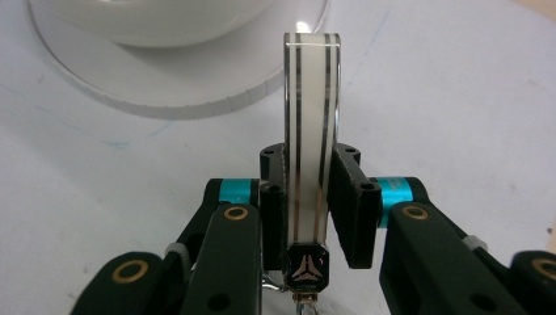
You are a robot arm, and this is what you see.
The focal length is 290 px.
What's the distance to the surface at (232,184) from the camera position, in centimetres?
~8.5 centimetres
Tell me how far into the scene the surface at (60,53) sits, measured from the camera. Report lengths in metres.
~0.144 metres
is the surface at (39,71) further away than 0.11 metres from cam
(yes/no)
yes
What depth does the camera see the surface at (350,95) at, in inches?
~6.2 inches
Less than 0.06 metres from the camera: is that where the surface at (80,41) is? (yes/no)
no
